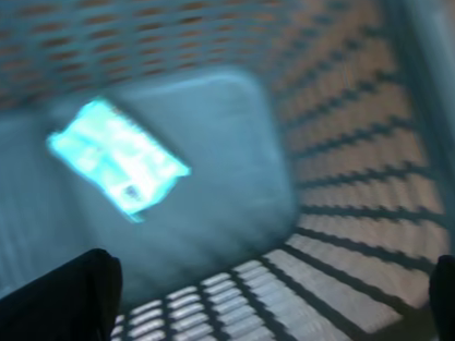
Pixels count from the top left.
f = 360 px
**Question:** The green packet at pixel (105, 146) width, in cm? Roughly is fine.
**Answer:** 7 cm

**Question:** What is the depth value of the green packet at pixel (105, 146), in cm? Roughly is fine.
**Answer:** 35 cm

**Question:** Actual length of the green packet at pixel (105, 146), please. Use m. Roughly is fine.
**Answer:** 0.12 m

